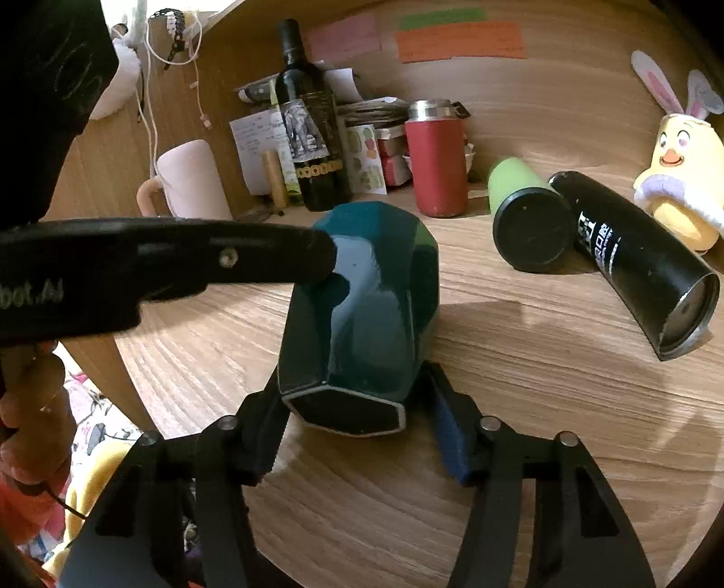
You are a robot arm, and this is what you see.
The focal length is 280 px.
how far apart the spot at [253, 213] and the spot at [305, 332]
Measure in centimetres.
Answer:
About 40.8 cm apart.
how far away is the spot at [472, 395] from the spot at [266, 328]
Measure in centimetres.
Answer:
It's about 13.5 cm.
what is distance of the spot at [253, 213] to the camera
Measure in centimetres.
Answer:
Somewhere near 43.3 cm.
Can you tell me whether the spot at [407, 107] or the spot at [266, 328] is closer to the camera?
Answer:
It's the spot at [266, 328].
